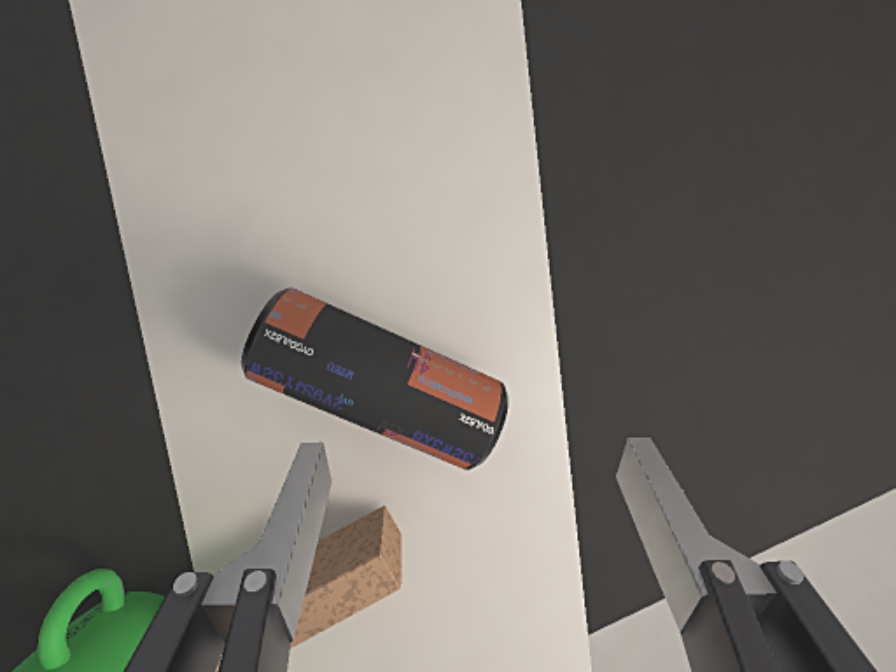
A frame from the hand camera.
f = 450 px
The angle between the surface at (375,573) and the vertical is 90 deg.
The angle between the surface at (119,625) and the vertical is 6 deg.
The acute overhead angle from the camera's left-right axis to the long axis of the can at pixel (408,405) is 25 deg.
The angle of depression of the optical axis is 82 deg.
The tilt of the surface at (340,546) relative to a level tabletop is 90 deg.
